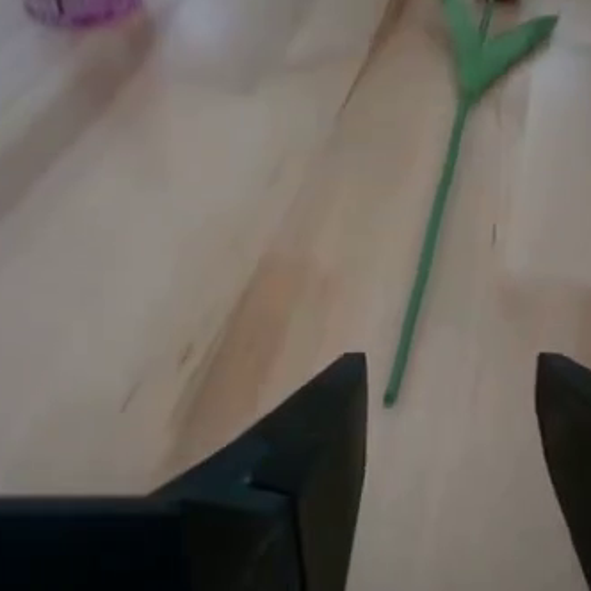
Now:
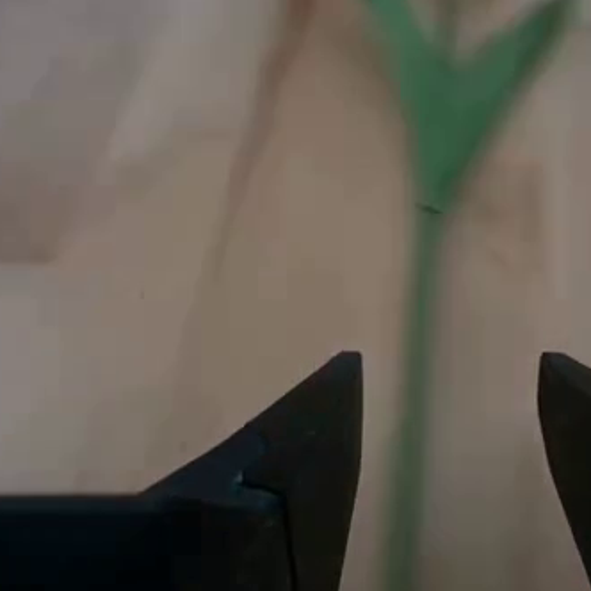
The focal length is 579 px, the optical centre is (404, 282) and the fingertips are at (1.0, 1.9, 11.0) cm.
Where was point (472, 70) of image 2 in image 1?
[499, 40]
